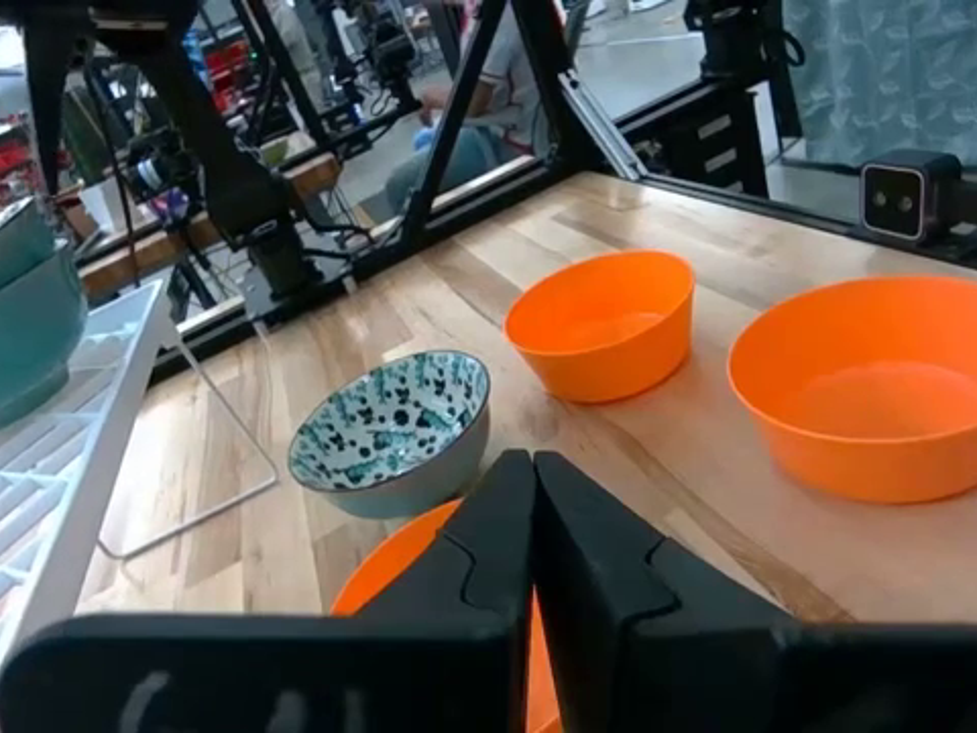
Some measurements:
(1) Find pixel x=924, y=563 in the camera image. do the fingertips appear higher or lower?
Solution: The fingertips are higher in the camera image.
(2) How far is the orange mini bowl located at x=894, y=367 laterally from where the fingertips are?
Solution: The sideways correction needed to align the end effector with the orange mini bowl located at x=894, y=367 is 7.7 inches to the right.
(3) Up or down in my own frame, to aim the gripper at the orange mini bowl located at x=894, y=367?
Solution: For pointing at the orange mini bowl located at x=894, y=367, the required vertical shift in the gripper's own frame is down.
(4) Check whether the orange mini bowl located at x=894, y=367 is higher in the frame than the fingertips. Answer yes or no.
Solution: Yes.
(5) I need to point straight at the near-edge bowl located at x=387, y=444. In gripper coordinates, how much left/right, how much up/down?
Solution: In the gripper's frame, pointing the fingers straight at the near-edge bowl located at x=387, y=444 calls for a shift of 2.8 inches to the left and 5.1 inches down.
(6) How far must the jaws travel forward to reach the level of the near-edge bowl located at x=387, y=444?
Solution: The along-axis distance from the fingertips to the near-edge bowl located at x=387, y=444 works out to 11.0 inches.
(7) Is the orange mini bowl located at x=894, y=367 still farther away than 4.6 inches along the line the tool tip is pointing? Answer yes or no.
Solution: Yes
